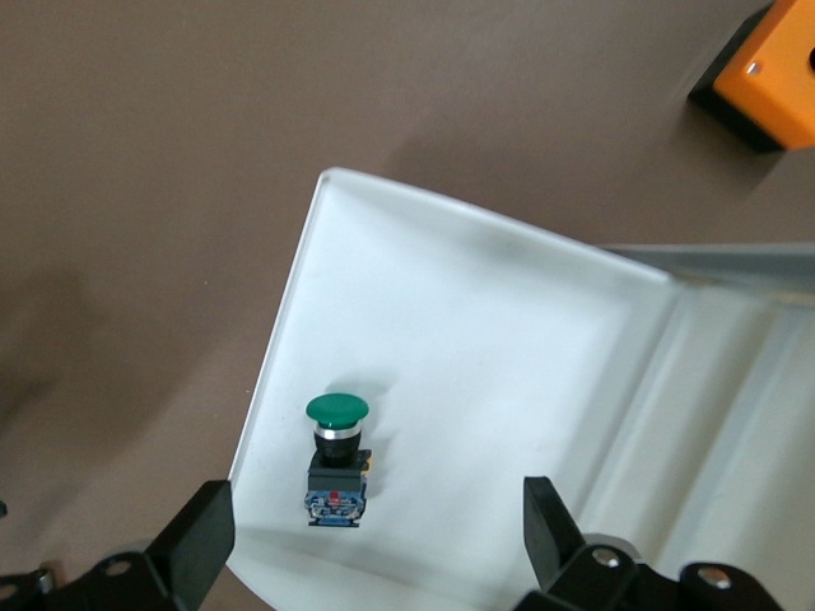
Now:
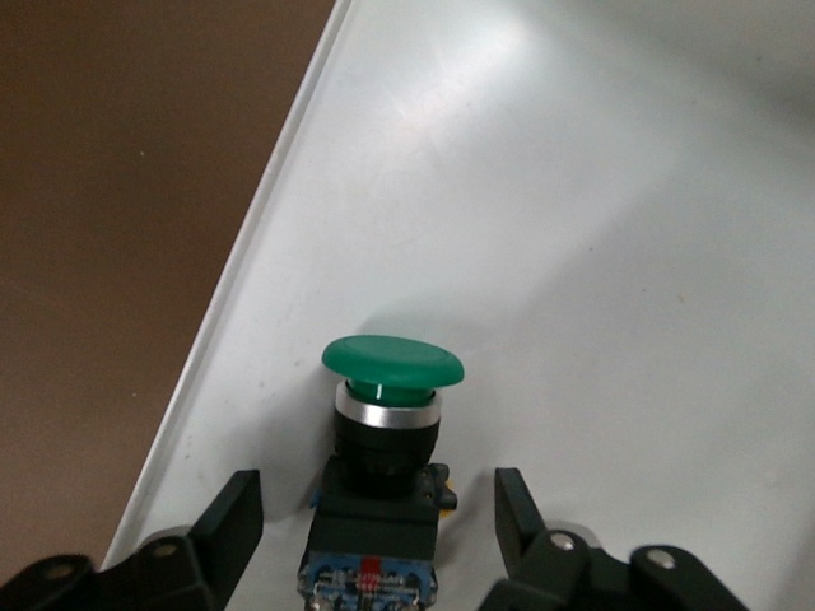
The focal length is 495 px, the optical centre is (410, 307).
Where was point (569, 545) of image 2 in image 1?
on the gripper
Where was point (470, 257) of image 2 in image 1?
[374, 352]
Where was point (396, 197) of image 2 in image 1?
[336, 328]
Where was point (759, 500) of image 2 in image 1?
[532, 457]
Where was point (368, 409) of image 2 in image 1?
[326, 431]
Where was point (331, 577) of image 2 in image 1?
[318, 500]
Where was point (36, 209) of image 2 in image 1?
[152, 320]
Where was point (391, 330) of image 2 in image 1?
[340, 389]
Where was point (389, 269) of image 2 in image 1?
[336, 361]
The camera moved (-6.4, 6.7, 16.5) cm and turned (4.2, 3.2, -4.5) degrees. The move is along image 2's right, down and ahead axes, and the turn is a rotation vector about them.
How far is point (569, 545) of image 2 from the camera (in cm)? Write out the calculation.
Match in image 1: it moves with the camera, so can't triangulate
Depth by eye ≈ 10.7 cm
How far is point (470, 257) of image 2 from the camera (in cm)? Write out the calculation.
Match in image 1: (374, 352)
Lens distortion: small
Corrected for the turn = (374, 352) rotated by (-4.2, -3.2, 4.5) degrees = (341, 385)
Disparity in x = 341 - 470 = -129 px
Pixels from centre = 341 - 410 = -69 px
Depth = (focal length × move right - pixels from centre × move ahead) / disparity = (495 × (-6.4) - (-69) × 16.5) / (-129) = (-3168 - (-1138.5)) / (-129) = -2029.5 / (-129) = 15.7 cm
